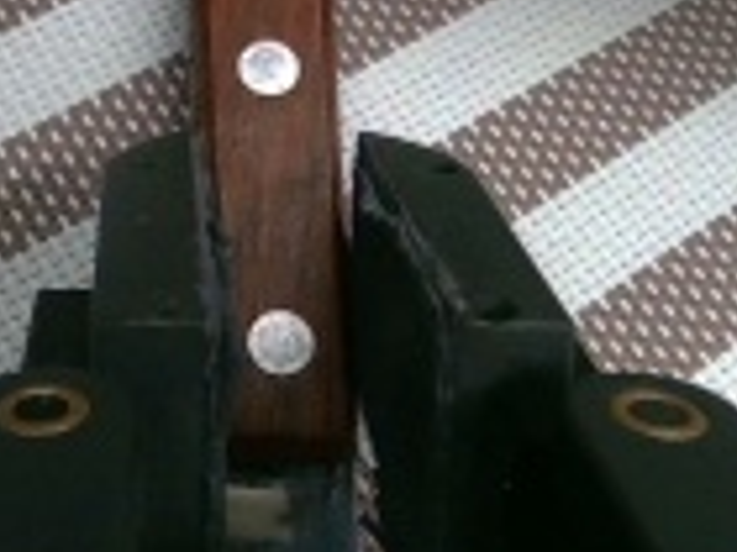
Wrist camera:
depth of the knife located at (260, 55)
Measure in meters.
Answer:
0.097
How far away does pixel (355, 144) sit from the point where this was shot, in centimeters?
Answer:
9.7
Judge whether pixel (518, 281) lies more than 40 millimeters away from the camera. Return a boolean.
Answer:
true
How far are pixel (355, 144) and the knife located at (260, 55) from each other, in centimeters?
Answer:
1.1
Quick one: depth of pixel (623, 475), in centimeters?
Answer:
6.8
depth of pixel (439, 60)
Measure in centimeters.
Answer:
12.7
